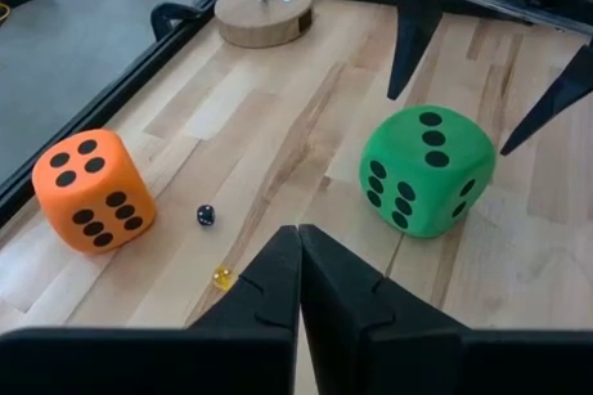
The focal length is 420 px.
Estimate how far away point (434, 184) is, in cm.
29.8
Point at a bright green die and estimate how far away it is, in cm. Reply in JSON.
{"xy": [427, 162], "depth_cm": 30.3}
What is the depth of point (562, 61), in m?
0.47
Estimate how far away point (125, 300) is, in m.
0.35
